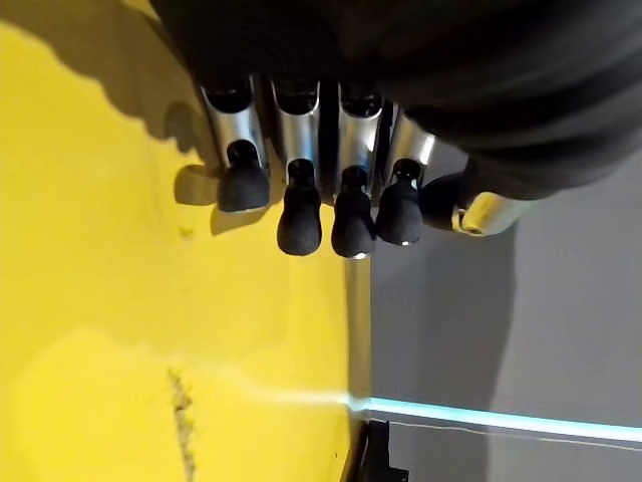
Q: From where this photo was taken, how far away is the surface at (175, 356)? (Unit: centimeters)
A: About 9 centimetres.
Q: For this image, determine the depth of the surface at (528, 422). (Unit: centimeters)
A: Around 70 centimetres.
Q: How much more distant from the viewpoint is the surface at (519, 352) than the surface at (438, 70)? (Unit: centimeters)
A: 62 centimetres more distance.
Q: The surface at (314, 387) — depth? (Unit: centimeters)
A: Roughly 20 centimetres from the viewpoint.
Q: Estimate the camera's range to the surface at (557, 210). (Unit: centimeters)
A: 59 centimetres from the camera.
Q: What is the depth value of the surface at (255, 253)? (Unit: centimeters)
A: That's 13 centimetres.
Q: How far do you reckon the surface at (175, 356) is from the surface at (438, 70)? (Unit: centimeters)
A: 10 centimetres or so.
